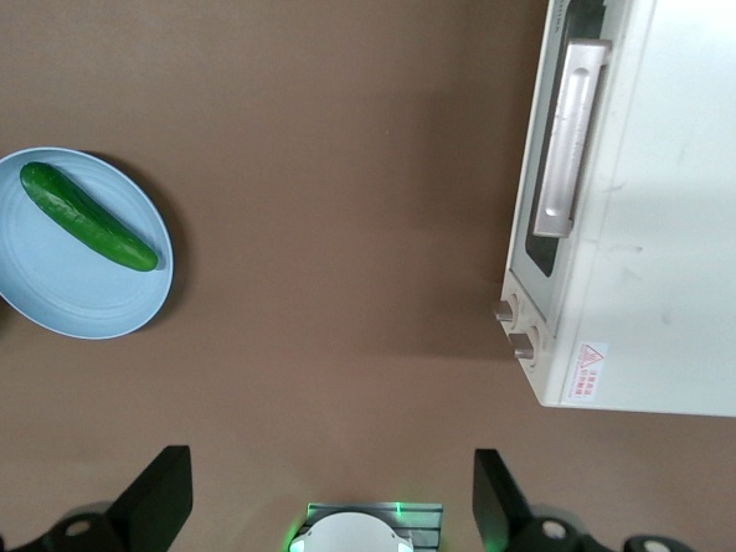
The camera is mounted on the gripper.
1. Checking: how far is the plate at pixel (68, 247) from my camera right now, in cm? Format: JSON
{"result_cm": 55.8}
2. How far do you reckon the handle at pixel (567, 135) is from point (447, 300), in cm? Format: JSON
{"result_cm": 28.6}
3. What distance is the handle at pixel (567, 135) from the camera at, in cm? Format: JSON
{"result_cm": 32.8}
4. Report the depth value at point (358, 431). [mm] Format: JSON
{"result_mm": 655}
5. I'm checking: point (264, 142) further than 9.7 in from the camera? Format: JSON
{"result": true}
